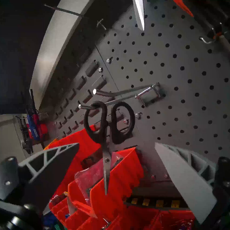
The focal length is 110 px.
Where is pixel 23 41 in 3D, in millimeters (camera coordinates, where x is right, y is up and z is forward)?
(-412, 329, 410)

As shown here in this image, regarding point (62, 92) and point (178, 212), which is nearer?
point (178, 212)

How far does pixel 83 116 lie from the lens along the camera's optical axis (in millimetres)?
390

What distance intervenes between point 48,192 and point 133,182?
20.7cm

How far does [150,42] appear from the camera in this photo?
19.9 centimetres

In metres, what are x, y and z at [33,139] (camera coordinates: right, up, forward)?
(-0.481, -0.147, 0.617)

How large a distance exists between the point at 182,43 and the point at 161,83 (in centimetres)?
7.6

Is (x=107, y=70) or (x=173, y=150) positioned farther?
(x=107, y=70)

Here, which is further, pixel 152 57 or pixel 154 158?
pixel 154 158

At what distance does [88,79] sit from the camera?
331 mm

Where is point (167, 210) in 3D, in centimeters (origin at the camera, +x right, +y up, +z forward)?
(12.2, -22.3, 22.2)

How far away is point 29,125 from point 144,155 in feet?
1.90

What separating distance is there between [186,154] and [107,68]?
0.855 feet

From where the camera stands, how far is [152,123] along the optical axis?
23.6cm

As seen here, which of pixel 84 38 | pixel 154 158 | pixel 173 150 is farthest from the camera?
pixel 84 38

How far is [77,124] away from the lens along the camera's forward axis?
0.43 m

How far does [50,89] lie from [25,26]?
0.30m

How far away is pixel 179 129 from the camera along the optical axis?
0.20 metres

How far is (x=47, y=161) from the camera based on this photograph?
7.2 cm

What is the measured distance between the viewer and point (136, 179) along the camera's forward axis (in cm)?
24.1

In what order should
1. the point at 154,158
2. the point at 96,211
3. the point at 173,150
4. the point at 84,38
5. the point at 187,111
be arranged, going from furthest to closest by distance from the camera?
the point at 84,38, the point at 154,158, the point at 187,111, the point at 96,211, the point at 173,150

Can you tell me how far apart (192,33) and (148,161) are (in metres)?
0.27

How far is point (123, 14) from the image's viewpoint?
215mm
